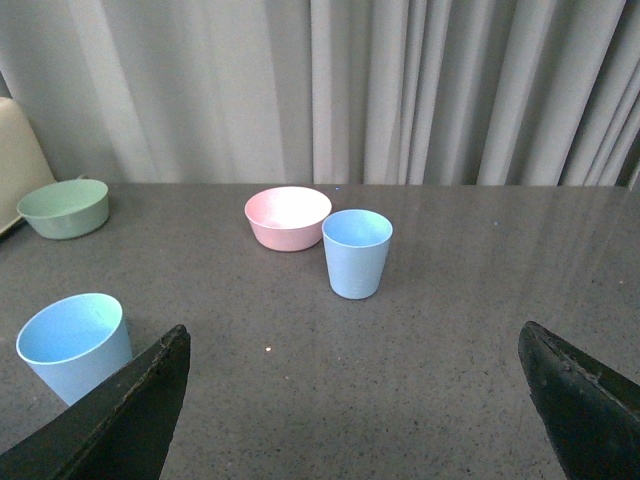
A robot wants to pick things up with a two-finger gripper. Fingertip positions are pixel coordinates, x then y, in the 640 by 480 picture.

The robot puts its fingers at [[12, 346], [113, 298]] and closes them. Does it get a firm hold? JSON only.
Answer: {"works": false, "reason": "slips"}

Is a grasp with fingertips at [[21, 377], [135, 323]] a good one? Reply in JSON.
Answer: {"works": true}

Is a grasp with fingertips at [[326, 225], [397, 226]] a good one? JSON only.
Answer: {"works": false, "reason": "slips"}

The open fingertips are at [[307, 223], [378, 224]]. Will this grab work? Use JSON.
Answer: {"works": false, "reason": "misses"}

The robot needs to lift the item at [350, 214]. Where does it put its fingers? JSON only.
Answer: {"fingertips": [[316, 246], [395, 251]]}

